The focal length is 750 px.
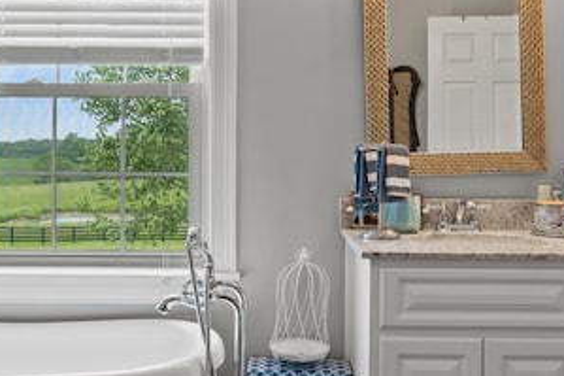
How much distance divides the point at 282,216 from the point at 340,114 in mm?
412

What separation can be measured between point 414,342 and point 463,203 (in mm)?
683

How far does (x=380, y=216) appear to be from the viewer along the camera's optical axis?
2.35 meters

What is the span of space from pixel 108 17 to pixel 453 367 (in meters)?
1.65

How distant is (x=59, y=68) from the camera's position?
2.70 metres

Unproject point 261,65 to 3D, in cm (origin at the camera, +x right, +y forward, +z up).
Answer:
(-7, 261, 43)

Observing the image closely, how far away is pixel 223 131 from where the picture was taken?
2613 mm

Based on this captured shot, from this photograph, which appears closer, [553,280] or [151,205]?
[553,280]

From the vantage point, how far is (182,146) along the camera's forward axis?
9.07 ft

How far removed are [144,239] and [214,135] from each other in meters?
0.50

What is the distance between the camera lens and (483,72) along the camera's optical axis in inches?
102

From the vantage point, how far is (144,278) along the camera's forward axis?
2624 mm

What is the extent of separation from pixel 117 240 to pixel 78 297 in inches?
10.8

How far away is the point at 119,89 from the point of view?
8.89ft

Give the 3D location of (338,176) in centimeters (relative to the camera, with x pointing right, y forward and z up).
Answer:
(20, 263, 4)

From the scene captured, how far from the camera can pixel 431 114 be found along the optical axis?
260 cm

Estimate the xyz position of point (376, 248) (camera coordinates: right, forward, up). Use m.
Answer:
(0.26, 2.10, -0.17)

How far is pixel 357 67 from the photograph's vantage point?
2612 mm

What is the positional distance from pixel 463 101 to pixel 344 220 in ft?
1.91

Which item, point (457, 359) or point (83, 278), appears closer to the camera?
point (457, 359)

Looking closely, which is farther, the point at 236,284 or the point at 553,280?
the point at 236,284
